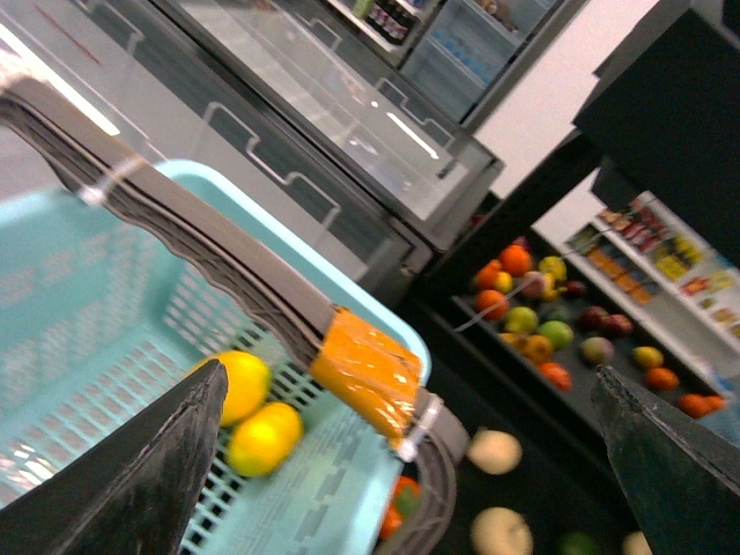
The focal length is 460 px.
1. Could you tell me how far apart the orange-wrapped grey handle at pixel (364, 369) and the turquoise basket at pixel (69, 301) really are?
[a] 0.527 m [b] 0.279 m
[b]
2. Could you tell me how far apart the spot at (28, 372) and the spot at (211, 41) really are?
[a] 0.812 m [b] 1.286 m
[a]
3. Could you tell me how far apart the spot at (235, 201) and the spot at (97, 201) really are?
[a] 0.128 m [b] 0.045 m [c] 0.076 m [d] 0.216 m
[d]
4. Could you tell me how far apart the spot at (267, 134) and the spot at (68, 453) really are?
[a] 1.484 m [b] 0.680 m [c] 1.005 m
[b]
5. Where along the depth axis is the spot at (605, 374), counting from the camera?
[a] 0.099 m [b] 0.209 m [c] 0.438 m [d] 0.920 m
[a]
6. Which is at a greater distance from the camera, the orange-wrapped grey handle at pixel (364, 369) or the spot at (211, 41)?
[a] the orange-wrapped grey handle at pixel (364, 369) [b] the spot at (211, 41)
[b]
